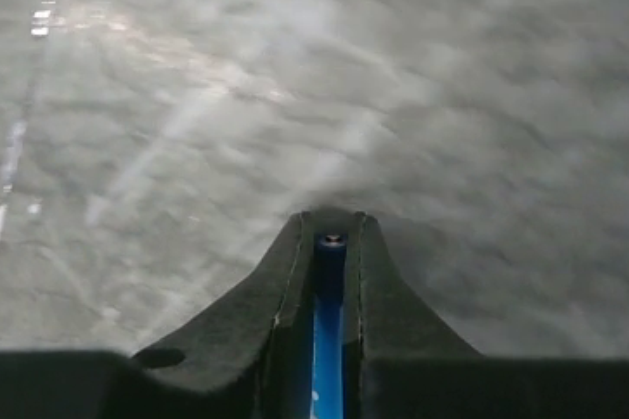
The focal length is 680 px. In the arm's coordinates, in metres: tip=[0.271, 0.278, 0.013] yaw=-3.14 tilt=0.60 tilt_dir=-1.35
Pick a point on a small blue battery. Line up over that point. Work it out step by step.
Small blue battery: at (330, 262)
Where the gripper would land: (337, 224)
Gap right in the image: about 0.007 m
Gap up in the image: about 0.010 m, after correcting for the viewing angle (in raw pixels, the point is below the landing spot)
Image right, in the arm's axes = (cos(yaw), sin(yaw)) = (cos(-3.14), sin(-3.14)) = (-1.000, -0.002)
Image up, in the arm's axes = (-sin(yaw), cos(yaw)) = (0.002, -1.000)
Move = gap right * image right + gap up * image up = 0.007 * (-1.000, -0.002) + 0.010 * (0.002, -1.000) = (-0.007, -0.010) m
New position = tip + move = (0.271, 0.278) + (-0.007, -0.010) = (0.264, 0.268) m
Distance to move = sqrt((-0.007)^2 + (-0.010)^2) = 0.012 m
Lined up to begin with (within 0.02 m)? 0.012 < 0.02, so yes
